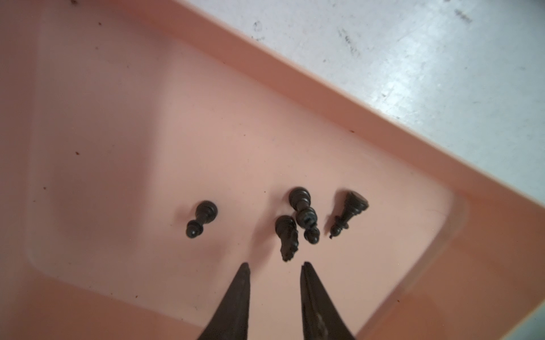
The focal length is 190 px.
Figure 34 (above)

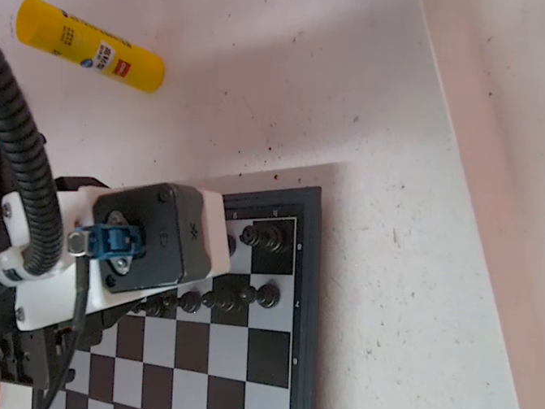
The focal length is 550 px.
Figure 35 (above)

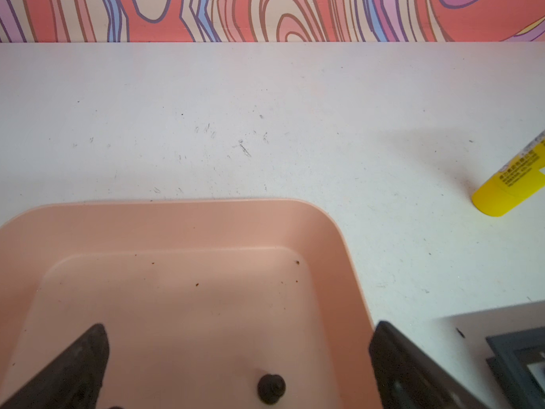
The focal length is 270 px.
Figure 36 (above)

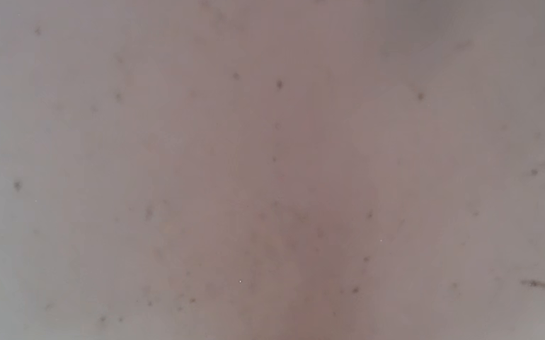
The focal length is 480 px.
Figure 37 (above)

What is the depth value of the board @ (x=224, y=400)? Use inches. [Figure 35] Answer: 11.6
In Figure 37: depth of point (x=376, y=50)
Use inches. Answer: 3.4
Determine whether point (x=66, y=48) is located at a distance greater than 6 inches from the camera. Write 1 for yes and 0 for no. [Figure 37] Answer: 0
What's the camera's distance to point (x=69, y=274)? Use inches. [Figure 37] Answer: 3.7
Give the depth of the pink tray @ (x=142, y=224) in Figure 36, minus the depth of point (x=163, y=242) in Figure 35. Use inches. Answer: -1.2
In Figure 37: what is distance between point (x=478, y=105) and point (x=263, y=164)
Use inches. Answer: 1.6
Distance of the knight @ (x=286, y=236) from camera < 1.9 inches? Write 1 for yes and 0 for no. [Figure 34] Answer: 0
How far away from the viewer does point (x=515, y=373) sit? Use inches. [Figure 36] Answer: 6.1
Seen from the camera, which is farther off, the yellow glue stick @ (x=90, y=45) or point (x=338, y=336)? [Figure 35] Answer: yellow glue stick @ (x=90, y=45)
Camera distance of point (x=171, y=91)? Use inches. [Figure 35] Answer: 15.0
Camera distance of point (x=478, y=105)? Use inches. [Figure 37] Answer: 3.4
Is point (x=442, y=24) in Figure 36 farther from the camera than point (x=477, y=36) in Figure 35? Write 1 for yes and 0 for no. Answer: 1
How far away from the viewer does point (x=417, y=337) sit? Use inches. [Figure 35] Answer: 10.2
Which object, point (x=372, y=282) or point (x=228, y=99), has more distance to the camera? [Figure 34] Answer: point (x=372, y=282)
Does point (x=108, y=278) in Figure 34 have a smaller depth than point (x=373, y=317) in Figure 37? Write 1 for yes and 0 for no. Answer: 0
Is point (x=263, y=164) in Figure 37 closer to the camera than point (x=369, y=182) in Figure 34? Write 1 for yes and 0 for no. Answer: 1
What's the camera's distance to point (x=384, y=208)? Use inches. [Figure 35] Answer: 10.9
